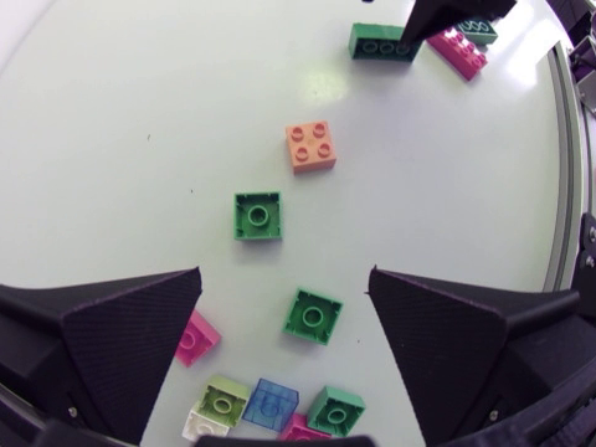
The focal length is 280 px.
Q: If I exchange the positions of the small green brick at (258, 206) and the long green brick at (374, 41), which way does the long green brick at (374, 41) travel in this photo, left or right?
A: left
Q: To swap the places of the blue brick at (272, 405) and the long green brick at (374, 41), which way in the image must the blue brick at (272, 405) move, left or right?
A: right
